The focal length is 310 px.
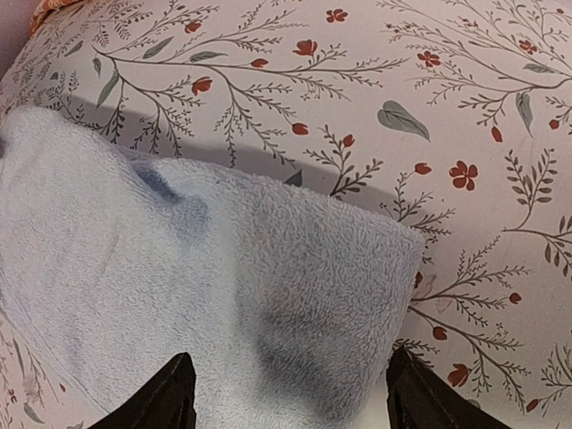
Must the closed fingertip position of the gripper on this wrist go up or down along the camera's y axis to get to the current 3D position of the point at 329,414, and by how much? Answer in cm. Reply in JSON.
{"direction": "down", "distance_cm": 3.2}

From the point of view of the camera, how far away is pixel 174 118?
0.185m

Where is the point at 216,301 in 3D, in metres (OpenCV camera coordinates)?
(-0.033, 0.041, 0.134)

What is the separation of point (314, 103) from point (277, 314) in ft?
0.381

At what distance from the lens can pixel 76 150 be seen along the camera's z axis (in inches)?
6.14

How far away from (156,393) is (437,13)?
0.864 feet

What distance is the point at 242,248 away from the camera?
13.2 cm

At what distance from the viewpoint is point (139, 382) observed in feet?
0.425

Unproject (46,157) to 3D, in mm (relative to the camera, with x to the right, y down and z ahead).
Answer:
(-170, -39, 166)

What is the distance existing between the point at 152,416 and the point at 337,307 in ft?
0.270

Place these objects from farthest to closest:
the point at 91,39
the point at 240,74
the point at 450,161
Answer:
1. the point at 91,39
2. the point at 240,74
3. the point at 450,161

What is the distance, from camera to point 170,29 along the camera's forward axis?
218 millimetres

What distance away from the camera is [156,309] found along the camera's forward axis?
0.455 feet

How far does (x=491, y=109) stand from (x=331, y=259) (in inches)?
5.20

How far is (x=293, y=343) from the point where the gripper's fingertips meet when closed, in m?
0.028

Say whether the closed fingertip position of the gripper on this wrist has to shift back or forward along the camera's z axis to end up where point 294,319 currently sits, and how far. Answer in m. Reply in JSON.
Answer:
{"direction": "forward", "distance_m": 0.029}

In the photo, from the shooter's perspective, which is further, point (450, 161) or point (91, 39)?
point (91, 39)

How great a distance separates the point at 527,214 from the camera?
0.127 m

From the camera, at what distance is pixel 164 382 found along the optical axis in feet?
0.235

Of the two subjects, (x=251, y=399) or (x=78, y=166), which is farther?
(x=78, y=166)

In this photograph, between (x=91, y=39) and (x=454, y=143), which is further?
(x=91, y=39)

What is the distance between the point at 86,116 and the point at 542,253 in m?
0.333

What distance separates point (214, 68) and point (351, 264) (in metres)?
0.159

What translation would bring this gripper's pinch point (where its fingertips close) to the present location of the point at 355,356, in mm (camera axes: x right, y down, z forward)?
(27, 7, 21)

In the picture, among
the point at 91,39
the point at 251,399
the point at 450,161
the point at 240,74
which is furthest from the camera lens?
the point at 91,39

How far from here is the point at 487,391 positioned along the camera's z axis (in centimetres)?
10.9

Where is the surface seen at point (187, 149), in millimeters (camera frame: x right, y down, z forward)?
(-61, -38, 176)
